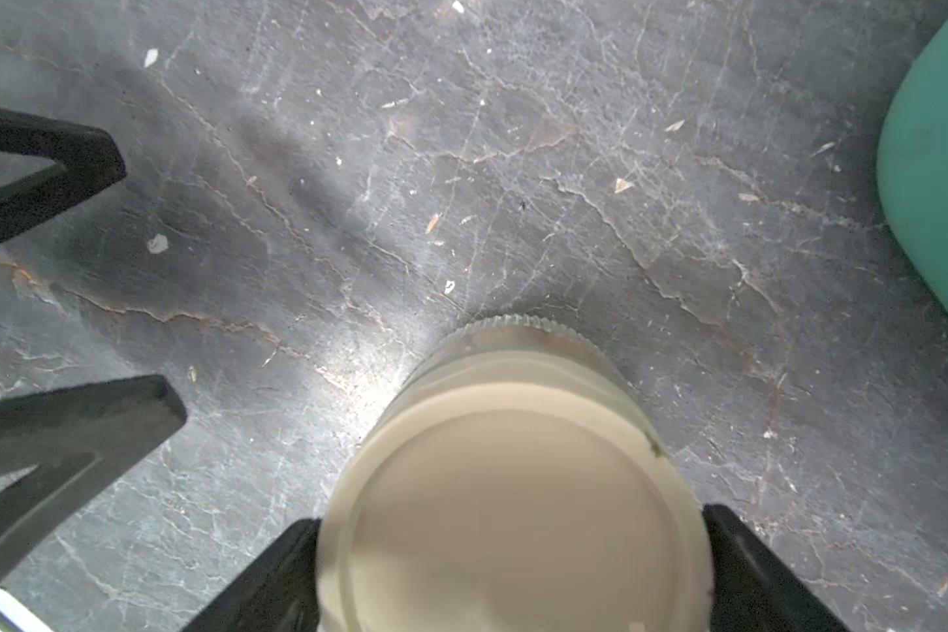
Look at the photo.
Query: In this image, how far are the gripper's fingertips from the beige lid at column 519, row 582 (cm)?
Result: 1
